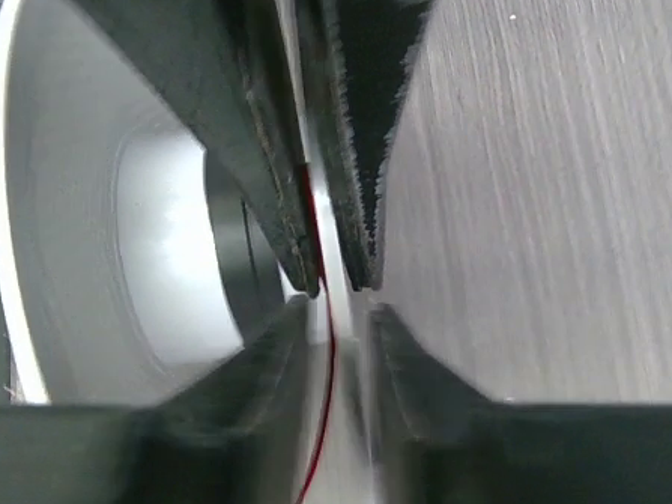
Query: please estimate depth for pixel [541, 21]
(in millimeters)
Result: 340mm
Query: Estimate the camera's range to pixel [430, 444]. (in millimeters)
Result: 60mm
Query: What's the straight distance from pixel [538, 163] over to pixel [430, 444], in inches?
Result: 12in
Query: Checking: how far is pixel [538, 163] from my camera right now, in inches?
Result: 13in
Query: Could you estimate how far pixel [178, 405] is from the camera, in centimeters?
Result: 8cm
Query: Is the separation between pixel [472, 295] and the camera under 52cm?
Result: yes
